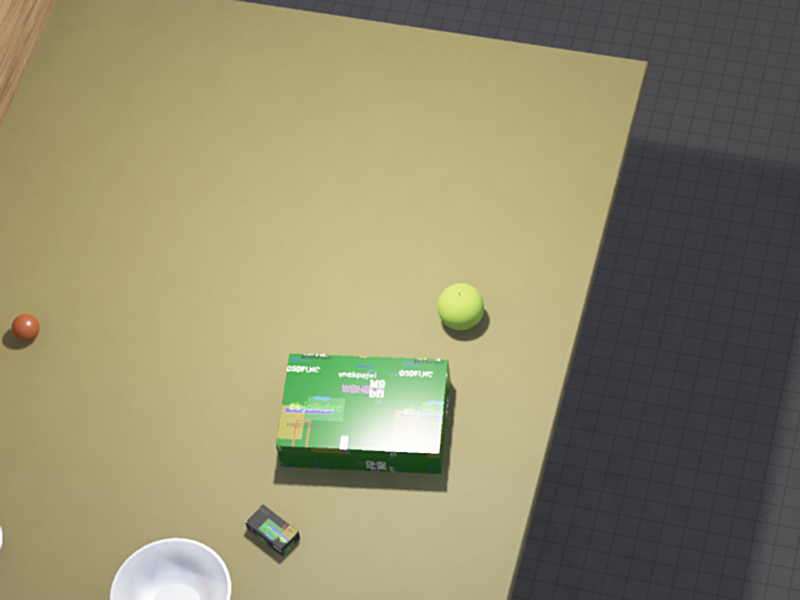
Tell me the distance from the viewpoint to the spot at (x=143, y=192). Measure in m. 3.48 m
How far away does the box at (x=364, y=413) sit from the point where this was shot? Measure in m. 3.15 m
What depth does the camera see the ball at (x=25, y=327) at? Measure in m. 3.31 m
